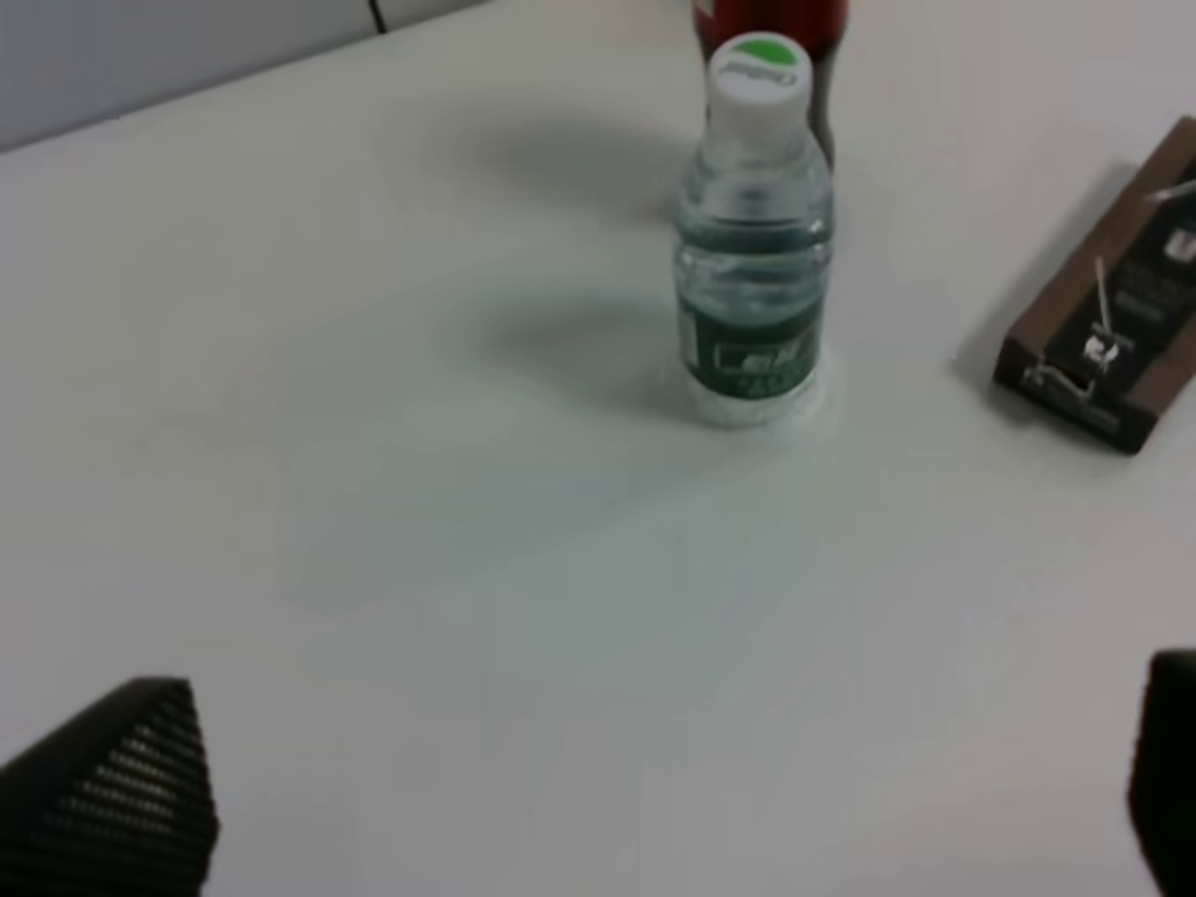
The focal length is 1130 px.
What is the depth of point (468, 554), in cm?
44.4
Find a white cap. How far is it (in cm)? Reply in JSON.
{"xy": [761, 73], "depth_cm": 35.2}
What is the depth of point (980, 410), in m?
0.467
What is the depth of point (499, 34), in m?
0.603
